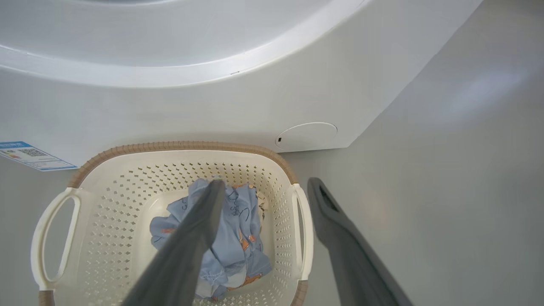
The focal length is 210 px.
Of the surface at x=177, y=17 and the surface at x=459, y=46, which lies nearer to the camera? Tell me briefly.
The surface at x=177, y=17, I think.

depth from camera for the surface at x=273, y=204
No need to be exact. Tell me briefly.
Its depth is about 333mm.

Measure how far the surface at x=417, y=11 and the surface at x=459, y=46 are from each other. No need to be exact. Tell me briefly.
approx 771mm

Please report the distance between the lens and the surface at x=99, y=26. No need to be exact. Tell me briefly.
The surface at x=99, y=26 sits about 158mm away.

